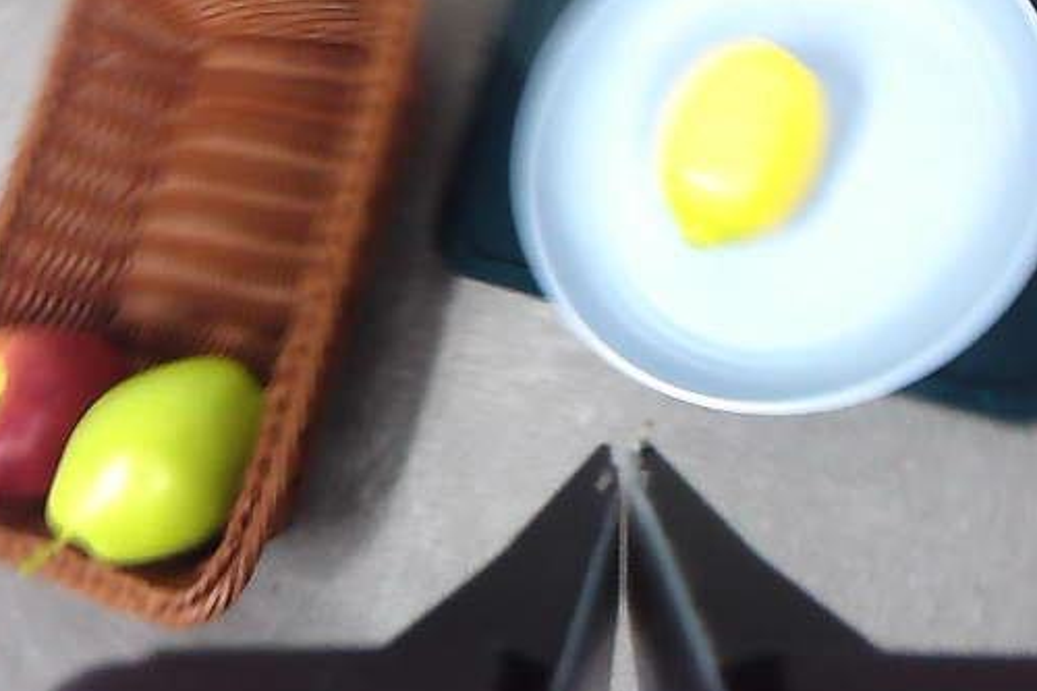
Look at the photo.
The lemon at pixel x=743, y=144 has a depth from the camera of 0.31 m.
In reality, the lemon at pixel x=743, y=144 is 0.06 m wide.
